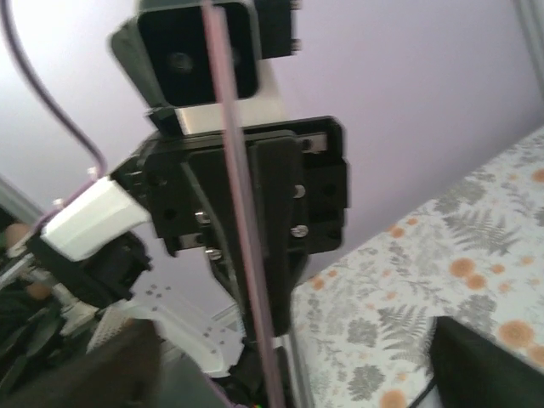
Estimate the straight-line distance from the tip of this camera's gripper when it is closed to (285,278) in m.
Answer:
0.028

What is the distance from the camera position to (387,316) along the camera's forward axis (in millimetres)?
625

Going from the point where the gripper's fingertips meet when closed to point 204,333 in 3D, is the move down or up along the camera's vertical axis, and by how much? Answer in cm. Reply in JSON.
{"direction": "down", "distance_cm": 15.5}

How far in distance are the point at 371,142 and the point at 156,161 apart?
66.5 centimetres

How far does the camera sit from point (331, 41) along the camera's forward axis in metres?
0.667

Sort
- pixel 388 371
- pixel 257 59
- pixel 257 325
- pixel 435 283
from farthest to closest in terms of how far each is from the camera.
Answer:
pixel 435 283, pixel 388 371, pixel 257 59, pixel 257 325

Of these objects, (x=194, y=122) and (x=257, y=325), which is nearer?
(x=257, y=325)

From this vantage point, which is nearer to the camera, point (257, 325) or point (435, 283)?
point (257, 325)

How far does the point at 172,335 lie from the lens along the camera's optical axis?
522 millimetres

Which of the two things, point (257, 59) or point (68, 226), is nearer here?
point (257, 59)

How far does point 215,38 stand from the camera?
0.136 metres

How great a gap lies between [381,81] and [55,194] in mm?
687

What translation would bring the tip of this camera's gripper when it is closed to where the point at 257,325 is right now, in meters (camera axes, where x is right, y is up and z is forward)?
(-0.011, -0.003, 0.018)

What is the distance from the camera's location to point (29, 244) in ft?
1.394

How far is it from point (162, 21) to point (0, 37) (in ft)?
2.199

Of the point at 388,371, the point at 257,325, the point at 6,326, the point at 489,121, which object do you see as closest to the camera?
the point at 257,325

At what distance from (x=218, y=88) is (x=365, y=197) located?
71.2 centimetres

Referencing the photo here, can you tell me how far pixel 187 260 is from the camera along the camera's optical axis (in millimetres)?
857

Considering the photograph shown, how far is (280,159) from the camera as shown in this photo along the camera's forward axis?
14.5cm

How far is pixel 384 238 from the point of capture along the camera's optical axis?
0.778 metres

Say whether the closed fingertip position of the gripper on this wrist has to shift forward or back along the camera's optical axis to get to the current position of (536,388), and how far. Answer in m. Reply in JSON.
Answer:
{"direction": "back", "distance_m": 0.040}

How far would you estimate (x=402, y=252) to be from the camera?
2.344 feet

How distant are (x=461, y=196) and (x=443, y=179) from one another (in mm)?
98

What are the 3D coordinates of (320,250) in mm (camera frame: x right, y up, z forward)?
(26, -25, 193)

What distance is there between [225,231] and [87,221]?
0.299 meters

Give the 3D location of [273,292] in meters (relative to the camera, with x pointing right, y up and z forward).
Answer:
(0.001, -0.029, 0.118)

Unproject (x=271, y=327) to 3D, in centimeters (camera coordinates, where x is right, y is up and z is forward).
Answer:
(0.0, -3.9, 11.6)
